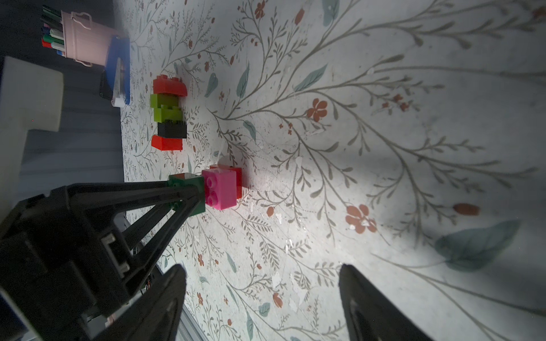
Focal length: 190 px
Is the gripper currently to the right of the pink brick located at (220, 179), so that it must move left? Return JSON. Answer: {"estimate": true}
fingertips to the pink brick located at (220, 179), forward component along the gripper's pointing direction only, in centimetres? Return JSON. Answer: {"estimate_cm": 8.7}
